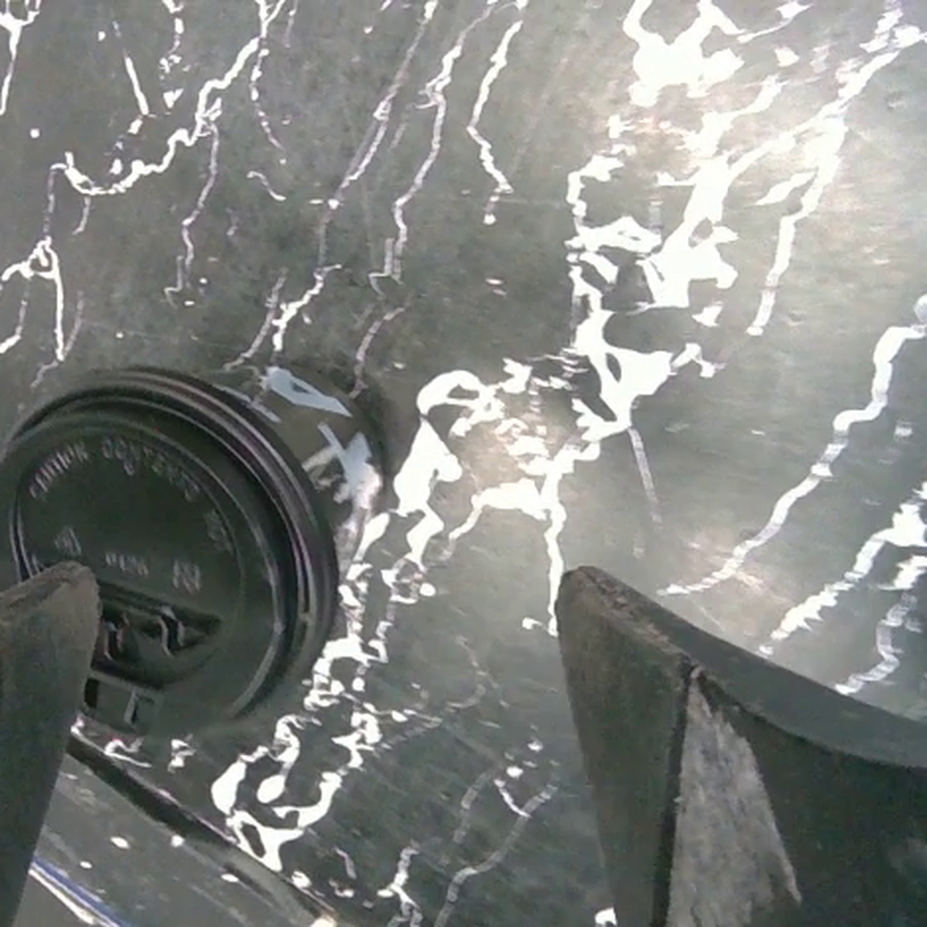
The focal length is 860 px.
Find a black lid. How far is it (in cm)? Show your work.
Location: (152, 488)
Endpoints: (57, 402), (270, 694)
Span in the image = sqrt((270 - 57)^2 + (694 - 402)^2) = 361 px
Actual span ≈ 8.0 cm
Depth = focal length * actual span / span in the image = 860 * 8.0 / 361 = 19.1 cm
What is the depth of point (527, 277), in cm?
25.0
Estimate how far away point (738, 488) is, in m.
0.250
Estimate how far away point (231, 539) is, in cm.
18.0
